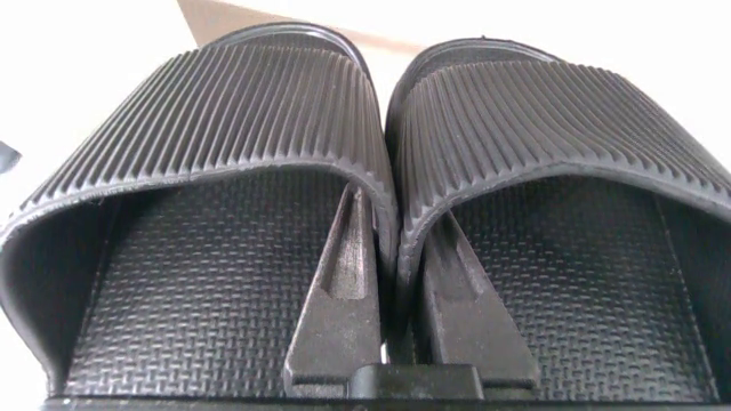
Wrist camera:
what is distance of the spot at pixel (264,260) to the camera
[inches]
5.2
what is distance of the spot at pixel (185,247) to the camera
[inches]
5.3
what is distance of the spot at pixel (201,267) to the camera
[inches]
5.1
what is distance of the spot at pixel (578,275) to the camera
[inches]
5.1
